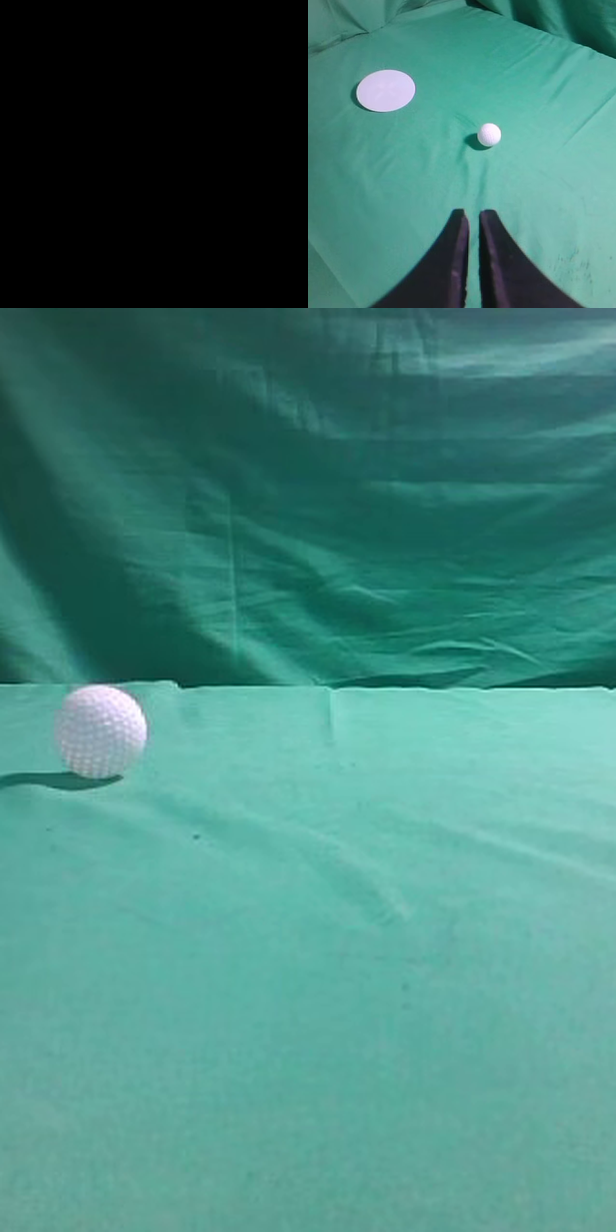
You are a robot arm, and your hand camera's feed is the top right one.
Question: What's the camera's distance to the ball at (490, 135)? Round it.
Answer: around 21 in

